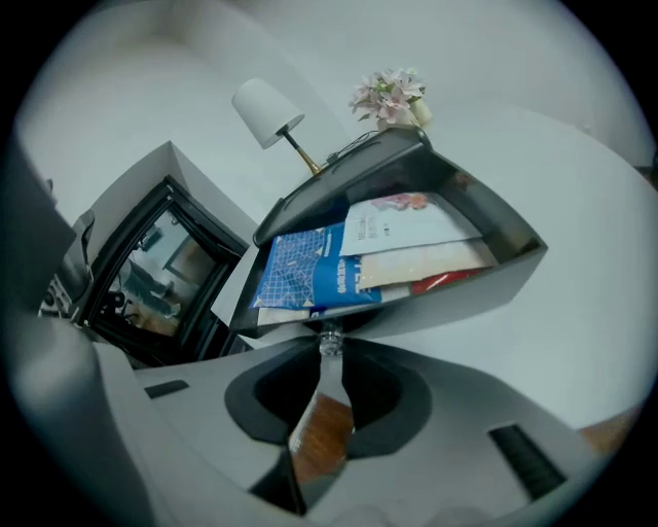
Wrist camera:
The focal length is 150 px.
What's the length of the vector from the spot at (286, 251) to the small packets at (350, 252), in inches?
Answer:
Roughly 3.3 in
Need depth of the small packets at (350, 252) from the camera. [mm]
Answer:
Roughly 111 mm
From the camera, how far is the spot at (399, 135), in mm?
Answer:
Roughly 142 mm
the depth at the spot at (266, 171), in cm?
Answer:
Roughly 73.6 cm
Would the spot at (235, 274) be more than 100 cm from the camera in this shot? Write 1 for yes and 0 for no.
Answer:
0
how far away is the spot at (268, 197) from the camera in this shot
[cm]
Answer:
Roughly 73.6 cm
